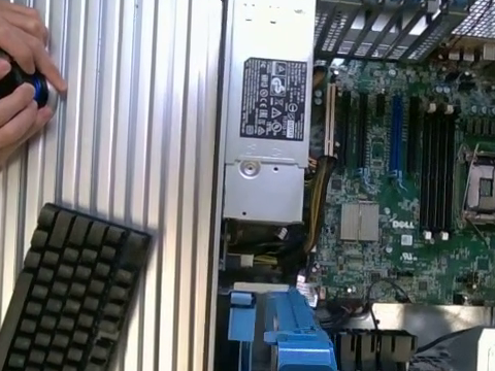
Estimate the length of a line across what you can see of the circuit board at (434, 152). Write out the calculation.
Actual span ≈ 28.8 cm
Edges: (432, 303), (436, 64)
Span in pixels = √((436 - 432)² + (303 - 64)²) = 239 px
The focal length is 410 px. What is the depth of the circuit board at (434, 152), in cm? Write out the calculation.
Depth = focal length · actual span / span in pixels = 410 · 28.8 / 239 = 49.4 cm
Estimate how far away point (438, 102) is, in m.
0.485
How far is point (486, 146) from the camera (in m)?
0.490
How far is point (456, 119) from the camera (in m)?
0.485
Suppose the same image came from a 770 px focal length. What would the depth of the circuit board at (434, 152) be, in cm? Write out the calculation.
Depth = focal length · actual span / span in pixels = 770 · 28.8 / 239 = 92.8 cm
